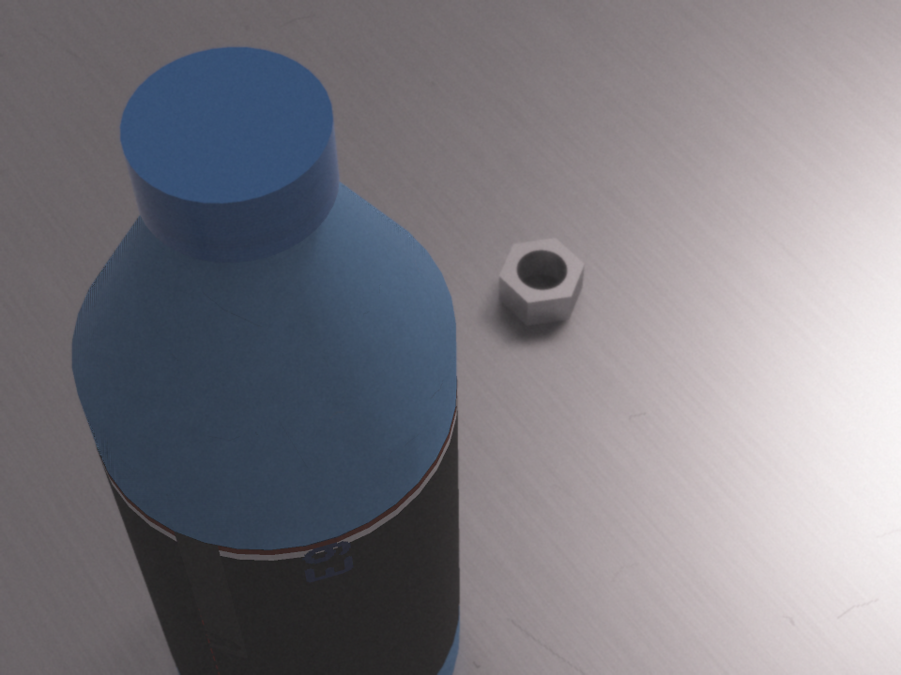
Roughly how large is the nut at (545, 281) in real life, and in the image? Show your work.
Physical span ≈ 2.1 cm
Opposite edges: (499, 281), (582, 281)
Apparent span = 582 - 499 = 83 px
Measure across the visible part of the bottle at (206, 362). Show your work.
Physical span ≈ 6.2 cm
Opposite edges: (72, 364), (455, 359)
Apparent span = √((455 - 72)² + (364 - 359)²) = 383 px
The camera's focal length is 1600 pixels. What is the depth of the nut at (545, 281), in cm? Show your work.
Depth = focal length · physical span / apparent span = 1600 · 2.1 / 83 = 40.5 cm
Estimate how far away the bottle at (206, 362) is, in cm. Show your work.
Depth = focal length · physical span / apparent span = 1600 · 6.2 / 383 = 25.9 cm
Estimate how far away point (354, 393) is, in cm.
24.6
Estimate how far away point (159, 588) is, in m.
0.294
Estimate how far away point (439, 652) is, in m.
0.332
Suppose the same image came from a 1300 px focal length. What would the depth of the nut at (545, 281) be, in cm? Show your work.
Depth = focal length · physical span / apparent span = 1300 · 2.1 / 83 = 32.9 cm
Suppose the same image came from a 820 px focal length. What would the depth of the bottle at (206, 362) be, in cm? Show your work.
Depth = focal length · physical span / apparent span = 820 · 6.2 / 383 = 13.3 cm
